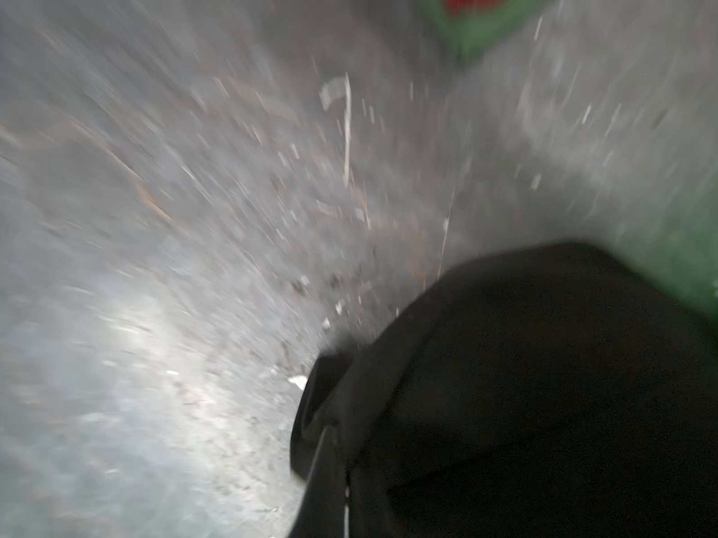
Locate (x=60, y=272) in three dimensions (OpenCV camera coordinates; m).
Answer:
(-0.176, 0.002, 0.170)

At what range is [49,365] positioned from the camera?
16.6 centimetres

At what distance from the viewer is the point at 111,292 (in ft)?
0.571

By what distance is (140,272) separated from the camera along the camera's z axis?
177mm

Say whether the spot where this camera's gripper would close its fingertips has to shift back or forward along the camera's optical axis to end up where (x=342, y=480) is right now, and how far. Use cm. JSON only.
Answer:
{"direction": "back", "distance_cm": 2.3}

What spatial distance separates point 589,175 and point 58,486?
15.46 inches

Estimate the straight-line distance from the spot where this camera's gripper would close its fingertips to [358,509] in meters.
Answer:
0.031

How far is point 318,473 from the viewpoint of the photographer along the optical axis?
0.244 ft

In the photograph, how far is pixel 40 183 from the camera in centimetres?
17.1

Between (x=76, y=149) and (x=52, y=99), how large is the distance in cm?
3.2

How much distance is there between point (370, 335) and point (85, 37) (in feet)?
0.817

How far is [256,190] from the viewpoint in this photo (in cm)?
19.2

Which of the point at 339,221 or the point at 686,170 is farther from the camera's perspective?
the point at 686,170

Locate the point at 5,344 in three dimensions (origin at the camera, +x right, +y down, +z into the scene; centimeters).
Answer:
(-20.1, 4.0, 16.3)

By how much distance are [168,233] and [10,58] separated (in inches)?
5.30

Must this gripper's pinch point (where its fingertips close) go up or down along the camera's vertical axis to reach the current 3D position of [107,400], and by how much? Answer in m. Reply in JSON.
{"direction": "down", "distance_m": 0.021}

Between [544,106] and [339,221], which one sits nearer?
[339,221]

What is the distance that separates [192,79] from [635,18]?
13.35 inches

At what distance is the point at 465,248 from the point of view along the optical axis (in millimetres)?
212

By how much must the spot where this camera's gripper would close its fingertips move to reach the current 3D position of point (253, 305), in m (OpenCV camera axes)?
(-0.063, -0.029, 0.092)

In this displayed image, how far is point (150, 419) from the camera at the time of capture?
173 mm

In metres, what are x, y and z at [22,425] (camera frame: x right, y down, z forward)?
(-0.189, 0.082, 0.162)

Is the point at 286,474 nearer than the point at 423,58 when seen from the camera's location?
Yes

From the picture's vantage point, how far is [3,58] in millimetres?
172
